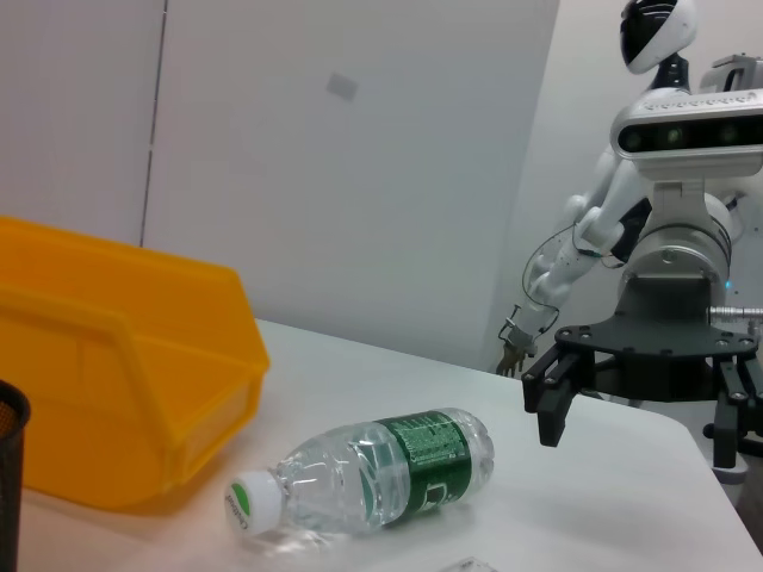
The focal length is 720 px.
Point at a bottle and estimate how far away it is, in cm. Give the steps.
Location: (361, 477)
Edge pixels: (349, 427), (370, 531)
Size in the image = sqrt((370 - 349)^2 + (531 - 427)^2) = 106 px
Physical size: about 5.9 cm
Distance = focal length * physical size / size in the image = 720 * 5.9 / 106 = 40.1 cm
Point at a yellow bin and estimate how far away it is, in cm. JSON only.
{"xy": [134, 350], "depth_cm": 36.2}
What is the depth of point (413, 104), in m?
0.76
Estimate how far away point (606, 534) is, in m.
0.47
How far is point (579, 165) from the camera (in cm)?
228.3
